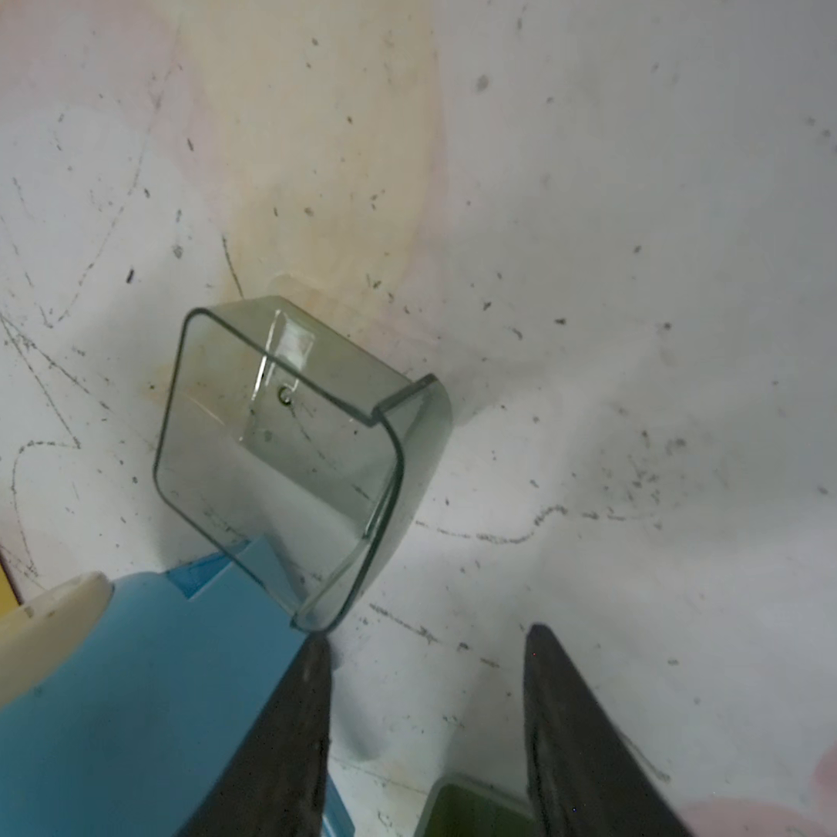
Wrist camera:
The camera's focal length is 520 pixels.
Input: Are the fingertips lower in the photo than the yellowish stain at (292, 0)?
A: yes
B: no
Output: A: yes
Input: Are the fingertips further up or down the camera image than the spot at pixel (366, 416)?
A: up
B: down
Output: B: down
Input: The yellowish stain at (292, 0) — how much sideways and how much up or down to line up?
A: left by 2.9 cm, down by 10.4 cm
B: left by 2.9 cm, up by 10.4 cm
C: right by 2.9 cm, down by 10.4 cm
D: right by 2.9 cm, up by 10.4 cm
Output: B: left by 2.9 cm, up by 10.4 cm
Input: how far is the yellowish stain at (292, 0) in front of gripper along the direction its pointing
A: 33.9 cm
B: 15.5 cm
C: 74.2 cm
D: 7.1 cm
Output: D: 7.1 cm
